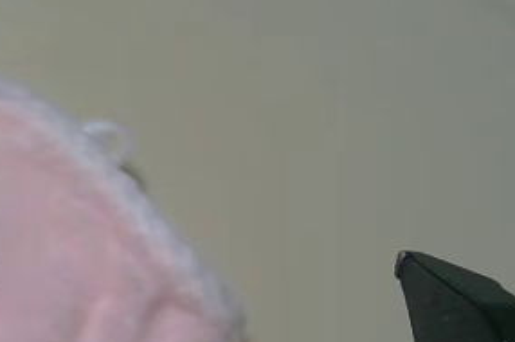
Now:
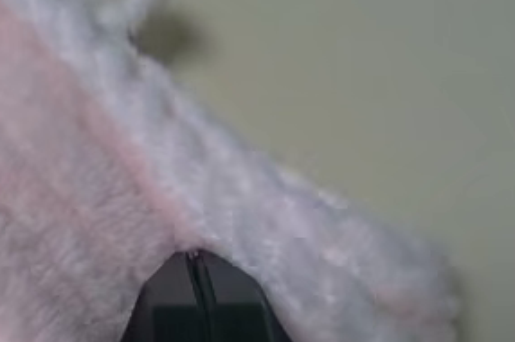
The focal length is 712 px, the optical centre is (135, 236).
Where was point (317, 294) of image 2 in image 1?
[188, 320]
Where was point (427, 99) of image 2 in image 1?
[286, 229]
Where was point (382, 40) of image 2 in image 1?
[268, 185]
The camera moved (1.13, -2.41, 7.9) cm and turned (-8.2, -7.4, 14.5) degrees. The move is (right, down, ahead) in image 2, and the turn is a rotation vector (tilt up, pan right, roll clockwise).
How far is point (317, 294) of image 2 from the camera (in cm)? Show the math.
Match in image 1: (188, 320)
Lens distortion: small
With the camera's turn undone = (188, 320) rotated by (8.2, 7.4, -14.5) degrees = (287, 191)
Parallax in y = 191 − 294 = -103 px
Pixels from centre = 191 − 236 = -45 px
Depth = (focal length × move down − pixels from centre × move ahead) ÷ parallax = (712 × (-2.41) − (-45) × 7.9) ÷ (-103) = (-1715.92 − (-355.5)) ÷ (-103) = -1360.42 ÷ (-103) = 13.2 cm
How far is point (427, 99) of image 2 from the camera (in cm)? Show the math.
Match in image 1: (286, 229)
Lens distortion: small
With the camera's turn undone = (286, 229) rotated by (8.2, 7.4, -14.5) degrees = (367, 73)
Parallax in x = 367 − 427 = -60 px
Pixels from centre = 367 − 135 = 232 px
Depth = (focal length × move right − pixels from centre × move ahead) ÷ parallax = (712 × 1.13 − 232 × 7.9) ÷ (-60) = (804.56 − 1832.8) ÷ (-60) = -1028.24 ÷ (-60) = 17.1 cm
